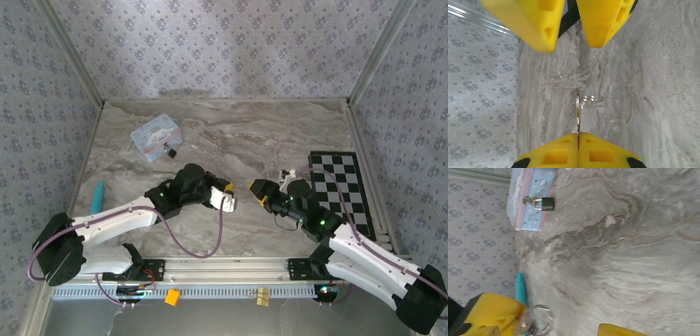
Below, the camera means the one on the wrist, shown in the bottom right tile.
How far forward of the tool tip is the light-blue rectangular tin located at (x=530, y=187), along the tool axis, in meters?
0.412m in the pointing direction.
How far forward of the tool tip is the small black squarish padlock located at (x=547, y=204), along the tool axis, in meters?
0.403m in the pointing direction.
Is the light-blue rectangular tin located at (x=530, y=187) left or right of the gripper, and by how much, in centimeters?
For the light-blue rectangular tin located at (x=530, y=187): 4.0cm left.
